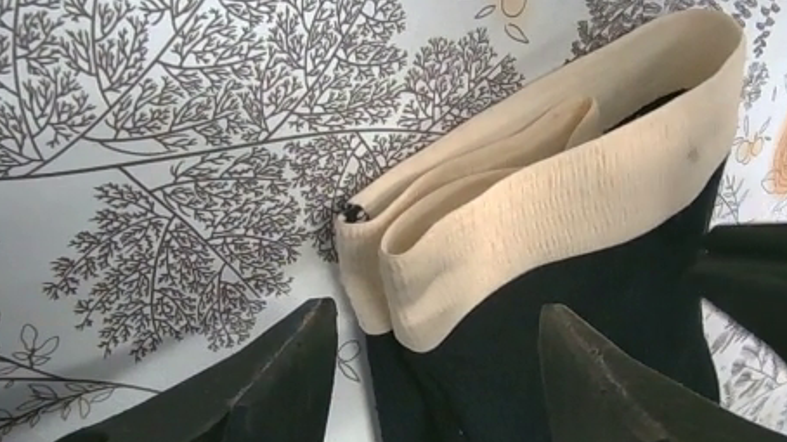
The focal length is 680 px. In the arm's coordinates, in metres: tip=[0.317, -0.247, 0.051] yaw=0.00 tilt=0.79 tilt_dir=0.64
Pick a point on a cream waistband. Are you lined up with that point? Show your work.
Cream waistband: pixel (527, 186)
Where the gripper would land if lowered straight down: (411, 300)
Gap right in the image: about 0.030 m
Gap up in the image: about 0.022 m
Image right, in the arm's axes = (cos(yaw), sin(yaw)) = (cos(0.00), sin(0.00)) = (1.000, 0.000)
Image up, in the arm's axes = (-sin(yaw), cos(yaw)) = (0.000, 1.000)
Move = gap right * image right + gap up * image up = 0.030 * (1.000, 0.000) + 0.022 * (0.000, 1.000) = (0.030, 0.022) m
Target = tip + move = (0.317, -0.247) + (0.030, 0.022) = (0.347, -0.225) m
Length of the move = sqrt(0.030^2 + 0.022^2) = 0.037 m
Lined up (within 0.02 m)? 0.037 >= 0.02, so no
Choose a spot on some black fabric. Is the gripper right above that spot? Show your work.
Black fabric: pixel (461, 406)
Where the gripper would land if lowered straight down: (411, 300)
Gap right in the image: about 0.019 m
Gap up in the image: about -0.043 m
Image right, in the arm's axes = (cos(yaw), sin(yaw)) = (cos(0.00), sin(0.00)) = (1.000, 0.000)
Image up, in the arm's axes = (-sin(yaw), cos(yaw)) = (0.000, 1.000)
Move = gap right * image right + gap up * image up = 0.019 * (1.000, 0.000) + (-0.043) * (0.000, 1.000) = (0.019, -0.043) m
Target = tip + move = (0.317, -0.247) + (0.019, -0.043) = (0.336, -0.290) m
Length of the move = sqrt(0.019^2 + (-0.043)^2) = 0.047 m
Lined up (within 0.02 m)? 0.047 >= 0.02, so no
